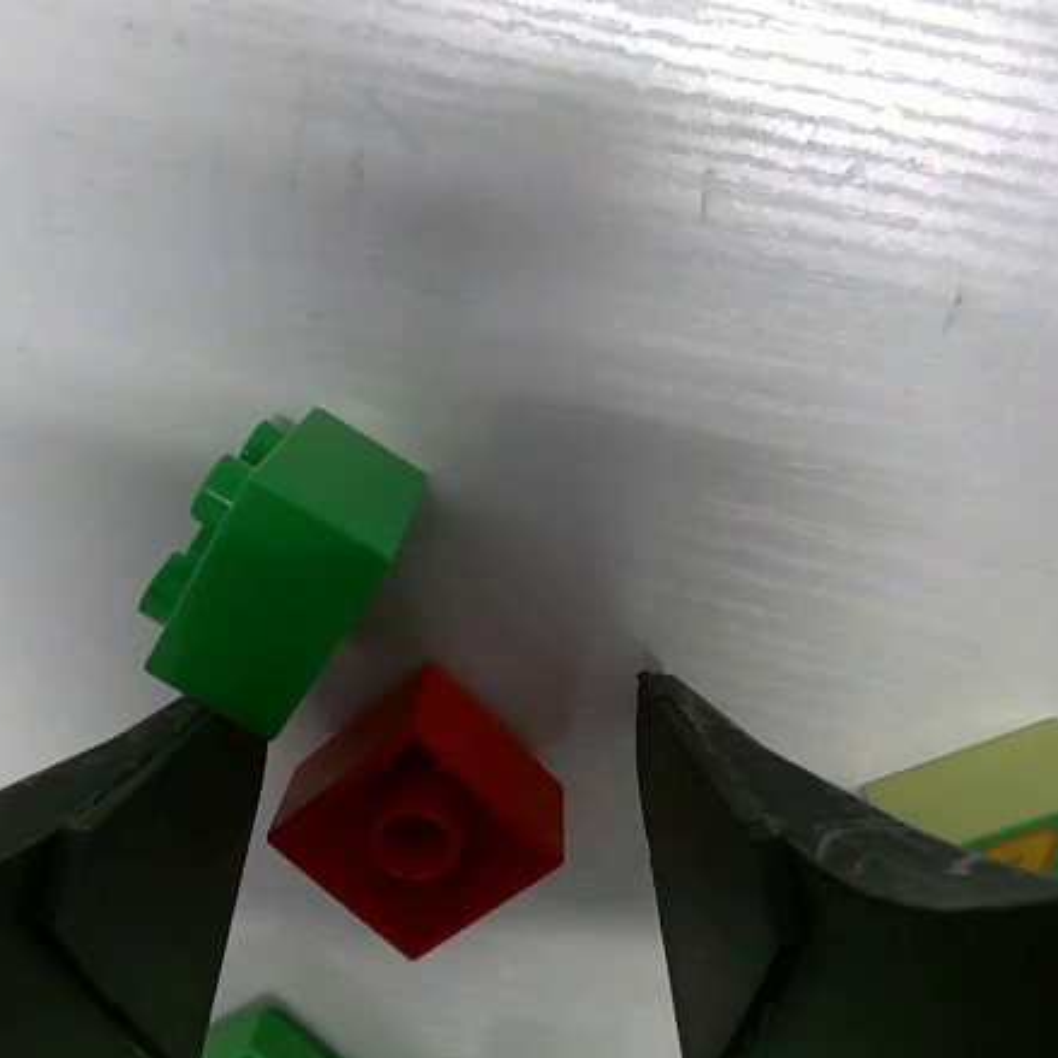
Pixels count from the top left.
If this photo were turned upside down, which would then appear higher in it: the dark green lego at [302, 516] or the red lego at [427, 818]?

The red lego.

Dragging the dark green lego at [302, 516] to the left in the image: away from the centre or toward the centre?

Away from the centre.

